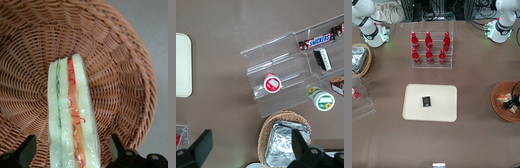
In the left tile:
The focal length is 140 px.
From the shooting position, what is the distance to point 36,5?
160mm

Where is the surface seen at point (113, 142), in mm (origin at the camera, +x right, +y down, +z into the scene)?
(29, 57, 129)

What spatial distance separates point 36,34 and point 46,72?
0.057 metres

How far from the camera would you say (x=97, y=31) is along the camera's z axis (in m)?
0.171

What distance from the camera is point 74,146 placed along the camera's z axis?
0.455 feet

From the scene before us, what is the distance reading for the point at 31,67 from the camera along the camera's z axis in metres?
0.214

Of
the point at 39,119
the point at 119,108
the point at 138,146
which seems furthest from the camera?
the point at 39,119

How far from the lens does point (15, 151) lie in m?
0.112

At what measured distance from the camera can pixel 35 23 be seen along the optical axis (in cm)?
19.2

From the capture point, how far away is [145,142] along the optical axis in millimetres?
264

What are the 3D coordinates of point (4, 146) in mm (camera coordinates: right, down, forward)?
(-139, 109, 244)

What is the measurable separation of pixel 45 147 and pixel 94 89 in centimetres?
15.3

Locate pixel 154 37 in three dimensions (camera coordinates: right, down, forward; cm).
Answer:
(10.6, -7.0, 19.7)

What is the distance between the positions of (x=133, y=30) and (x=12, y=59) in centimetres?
17.7

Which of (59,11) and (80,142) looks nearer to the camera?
(80,142)

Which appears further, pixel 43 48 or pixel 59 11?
pixel 43 48

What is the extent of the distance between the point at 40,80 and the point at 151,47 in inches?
7.11

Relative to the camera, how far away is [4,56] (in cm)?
21.5

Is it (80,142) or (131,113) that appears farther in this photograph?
(131,113)

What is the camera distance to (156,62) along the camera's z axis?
209 mm

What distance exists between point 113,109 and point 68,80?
0.332 feet

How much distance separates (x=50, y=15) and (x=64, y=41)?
0.036 metres

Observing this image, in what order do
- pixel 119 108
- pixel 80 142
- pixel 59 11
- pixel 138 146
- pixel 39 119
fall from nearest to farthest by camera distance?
1. pixel 80 142
2. pixel 59 11
3. pixel 138 146
4. pixel 119 108
5. pixel 39 119
